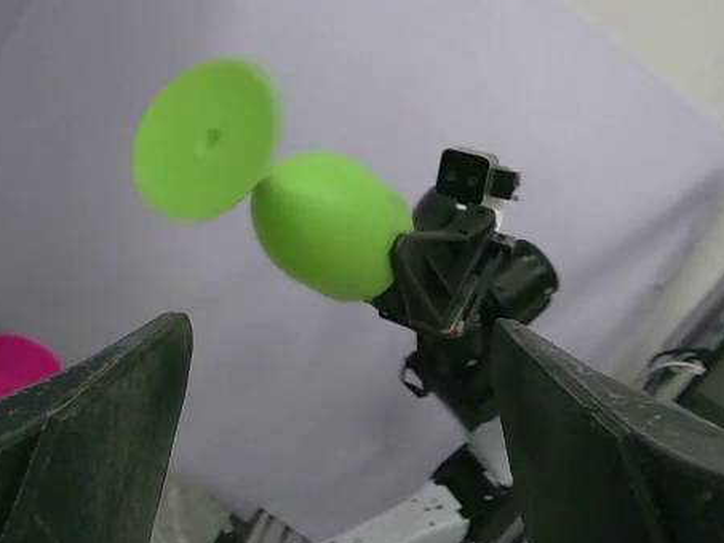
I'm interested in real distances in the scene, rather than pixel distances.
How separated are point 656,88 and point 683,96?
0.045 meters

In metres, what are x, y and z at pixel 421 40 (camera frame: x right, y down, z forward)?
(0.080, -0.314, 0.838)

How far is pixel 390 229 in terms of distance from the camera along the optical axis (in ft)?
1.190

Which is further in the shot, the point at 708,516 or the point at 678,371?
the point at 678,371

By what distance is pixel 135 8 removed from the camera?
861mm

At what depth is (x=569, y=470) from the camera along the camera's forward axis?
0.346ft

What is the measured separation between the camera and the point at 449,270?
1.416ft

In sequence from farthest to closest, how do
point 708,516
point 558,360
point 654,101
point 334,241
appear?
1. point 654,101
2. point 334,241
3. point 558,360
4. point 708,516

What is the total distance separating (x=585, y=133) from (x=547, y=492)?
2.664 feet

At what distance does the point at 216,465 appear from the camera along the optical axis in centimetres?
94.6

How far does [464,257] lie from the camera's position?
0.436m

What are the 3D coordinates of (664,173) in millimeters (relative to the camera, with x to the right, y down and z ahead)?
(413, -135, 856)

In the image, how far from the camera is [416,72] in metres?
0.845

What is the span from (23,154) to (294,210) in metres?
0.765

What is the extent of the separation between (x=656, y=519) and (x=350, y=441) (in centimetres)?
87.0

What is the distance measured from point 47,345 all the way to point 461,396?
700mm

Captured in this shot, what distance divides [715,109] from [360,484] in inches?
28.74

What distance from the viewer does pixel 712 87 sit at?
85.6 centimetres

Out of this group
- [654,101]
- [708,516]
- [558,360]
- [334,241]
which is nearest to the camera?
[708,516]

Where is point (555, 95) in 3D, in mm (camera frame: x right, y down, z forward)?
(261, -239, 841)

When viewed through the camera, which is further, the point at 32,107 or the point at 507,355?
the point at 32,107

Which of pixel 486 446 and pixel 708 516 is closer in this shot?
pixel 708 516

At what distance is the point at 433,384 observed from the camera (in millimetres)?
561
